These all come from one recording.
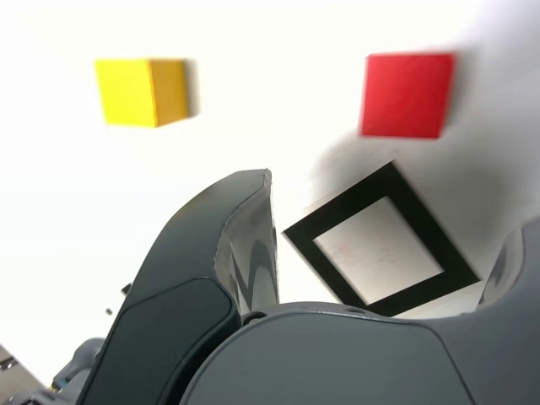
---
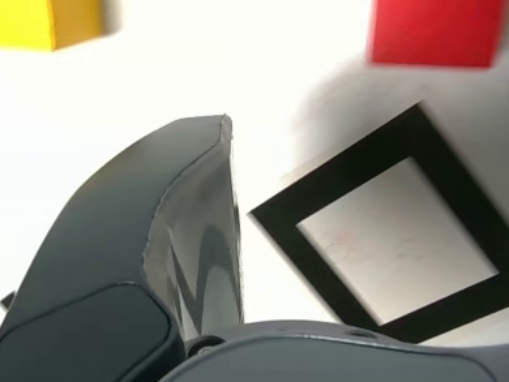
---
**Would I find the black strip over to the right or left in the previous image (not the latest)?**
Right.

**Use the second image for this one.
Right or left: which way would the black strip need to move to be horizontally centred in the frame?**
Left.

